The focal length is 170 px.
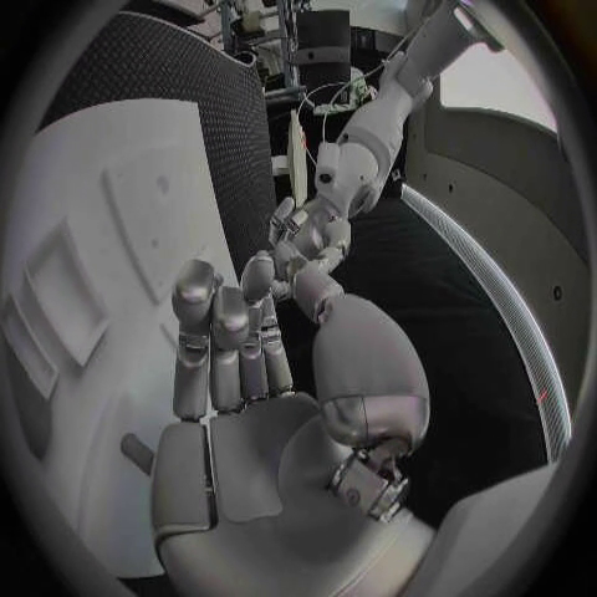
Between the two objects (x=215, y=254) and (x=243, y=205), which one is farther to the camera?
(x=243, y=205)

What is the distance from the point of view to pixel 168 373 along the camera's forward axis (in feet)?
0.43

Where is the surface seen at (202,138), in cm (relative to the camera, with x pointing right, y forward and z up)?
(-11.6, 15.3, 16.0)

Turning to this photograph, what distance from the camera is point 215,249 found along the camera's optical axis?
218 mm

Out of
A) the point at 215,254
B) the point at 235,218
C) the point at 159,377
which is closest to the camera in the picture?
the point at 159,377

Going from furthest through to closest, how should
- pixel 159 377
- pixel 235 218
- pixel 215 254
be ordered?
pixel 235 218, pixel 215 254, pixel 159 377

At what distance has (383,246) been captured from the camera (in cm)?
119.2

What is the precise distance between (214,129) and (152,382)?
0.27 metres

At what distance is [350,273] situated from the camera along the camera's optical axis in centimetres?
104.0

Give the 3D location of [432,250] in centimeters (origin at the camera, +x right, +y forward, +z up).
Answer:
(115.4, 109.0, 31.6)

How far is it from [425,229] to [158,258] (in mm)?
1958

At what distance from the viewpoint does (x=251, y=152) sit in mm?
320

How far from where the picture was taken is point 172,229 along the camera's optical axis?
132 millimetres

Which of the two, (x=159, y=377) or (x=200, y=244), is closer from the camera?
(x=159, y=377)

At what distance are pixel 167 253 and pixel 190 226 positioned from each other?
0.147ft

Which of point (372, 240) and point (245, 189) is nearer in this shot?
point (245, 189)

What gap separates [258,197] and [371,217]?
1.56 m

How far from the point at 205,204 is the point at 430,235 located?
1813 mm

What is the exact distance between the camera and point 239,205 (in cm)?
28.7

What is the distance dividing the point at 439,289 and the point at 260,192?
111.9 cm

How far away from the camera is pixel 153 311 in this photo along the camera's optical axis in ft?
0.38

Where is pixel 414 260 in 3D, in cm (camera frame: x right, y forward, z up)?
(89.4, 103.4, 22.1)

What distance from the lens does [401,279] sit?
3.058 feet
